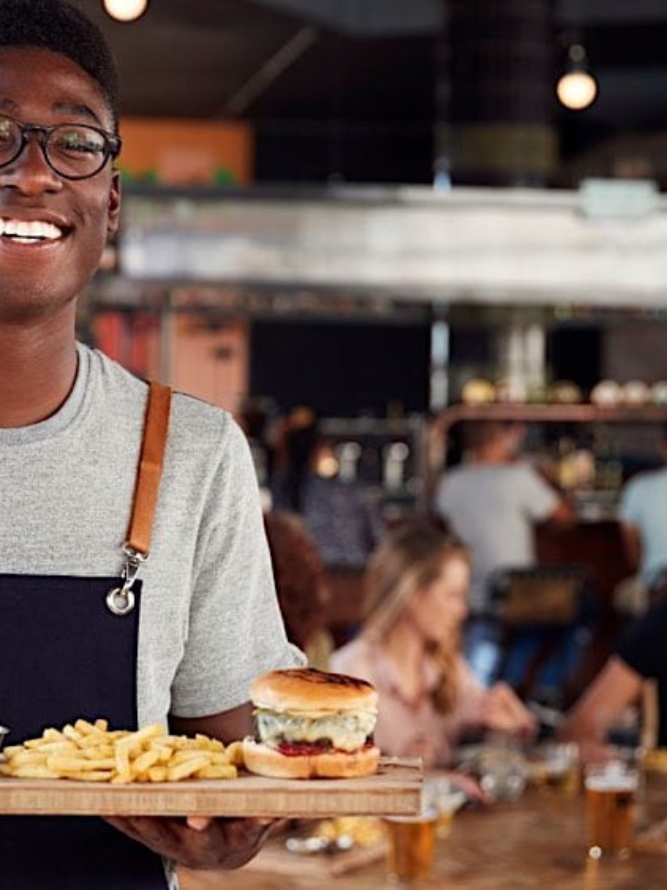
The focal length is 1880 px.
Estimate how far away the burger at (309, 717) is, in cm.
144.1
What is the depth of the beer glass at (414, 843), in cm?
310.4
